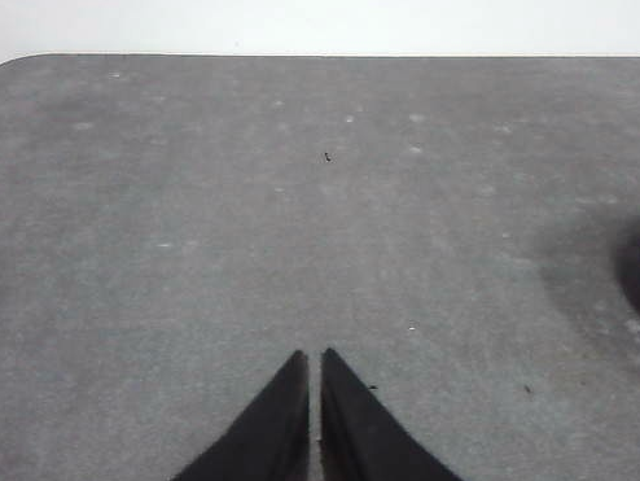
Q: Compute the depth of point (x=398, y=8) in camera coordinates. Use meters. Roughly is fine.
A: 0.68
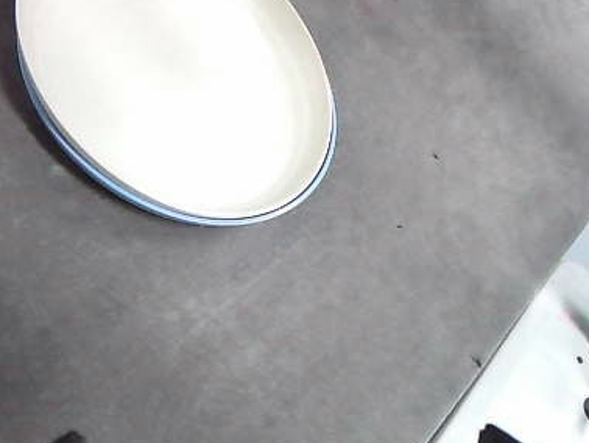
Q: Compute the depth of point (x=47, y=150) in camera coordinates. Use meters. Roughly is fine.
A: 0.39
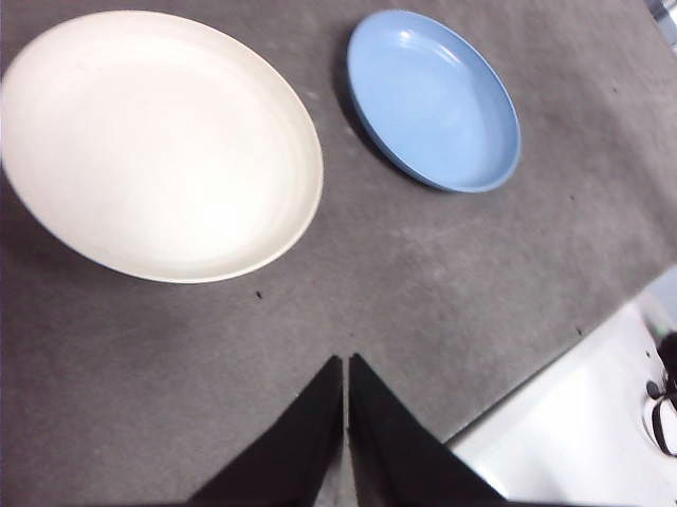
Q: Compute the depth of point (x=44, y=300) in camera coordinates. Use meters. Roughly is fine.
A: 0.27
